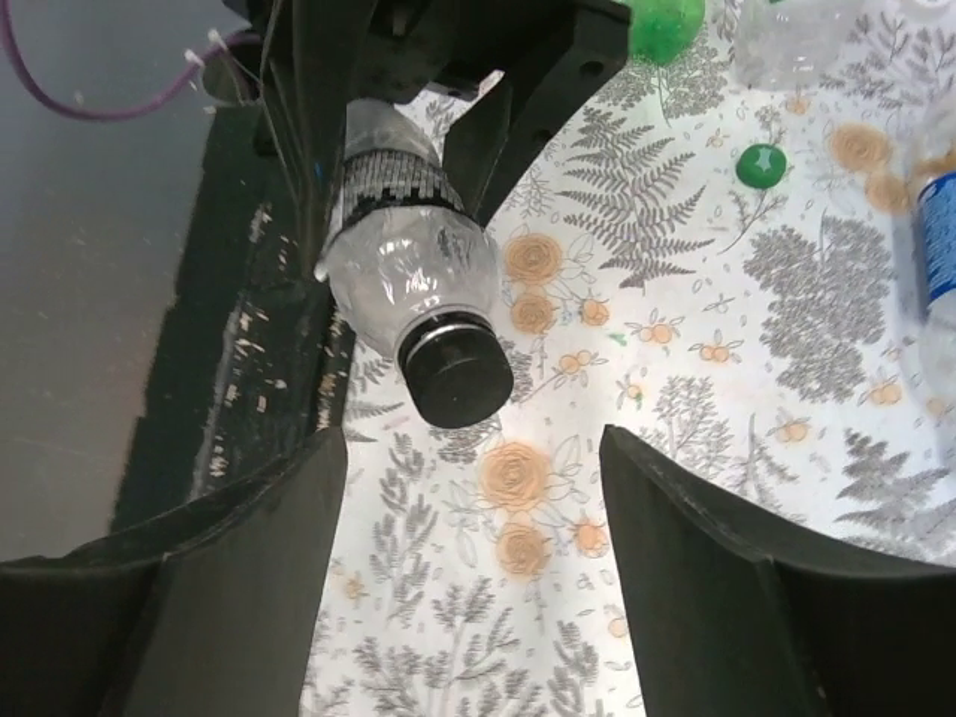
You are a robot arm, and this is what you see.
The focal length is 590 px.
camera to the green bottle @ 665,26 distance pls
Maybe 41.6 cm.
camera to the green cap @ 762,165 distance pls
Maybe 38.7 cm.
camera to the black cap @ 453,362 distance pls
Maybe 15.8 cm.
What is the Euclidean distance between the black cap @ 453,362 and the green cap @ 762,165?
It comes to 32.9 cm.
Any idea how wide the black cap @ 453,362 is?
About 3.0 cm.
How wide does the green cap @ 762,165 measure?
Somewhere near 3.1 cm.
